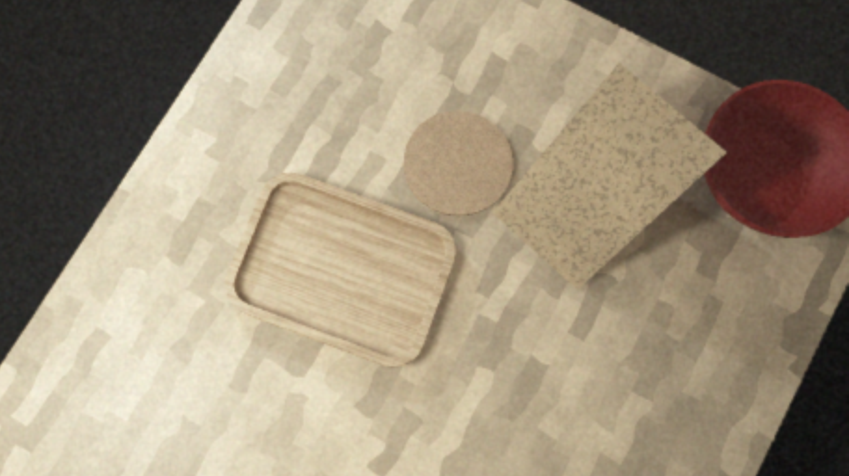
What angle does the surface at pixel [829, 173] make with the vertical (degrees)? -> 42
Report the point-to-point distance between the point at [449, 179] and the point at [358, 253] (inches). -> 4.2
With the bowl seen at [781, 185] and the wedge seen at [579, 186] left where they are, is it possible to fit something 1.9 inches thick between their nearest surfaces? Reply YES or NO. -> NO.
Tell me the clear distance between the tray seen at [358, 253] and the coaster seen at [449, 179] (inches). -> 0.6
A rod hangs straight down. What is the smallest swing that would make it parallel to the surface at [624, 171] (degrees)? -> 42
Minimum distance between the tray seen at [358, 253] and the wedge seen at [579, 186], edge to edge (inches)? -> 1.8
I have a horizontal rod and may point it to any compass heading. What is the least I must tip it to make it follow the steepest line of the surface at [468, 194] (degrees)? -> 0
